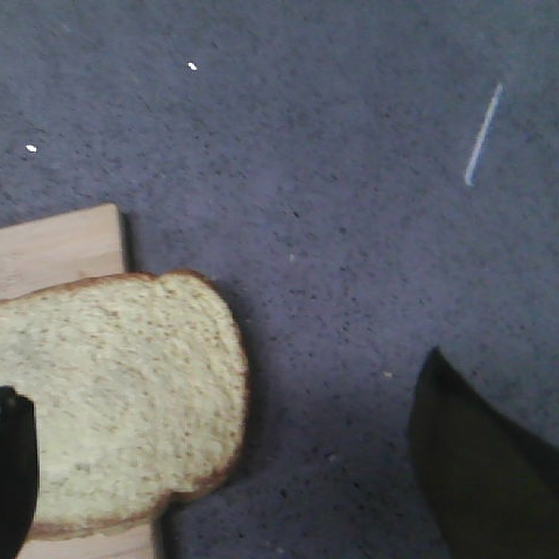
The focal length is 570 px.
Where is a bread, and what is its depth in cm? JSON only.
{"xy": [129, 361], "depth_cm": 25.7}
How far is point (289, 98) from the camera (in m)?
0.369
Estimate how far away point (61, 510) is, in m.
0.239
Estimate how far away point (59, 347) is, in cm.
26.4
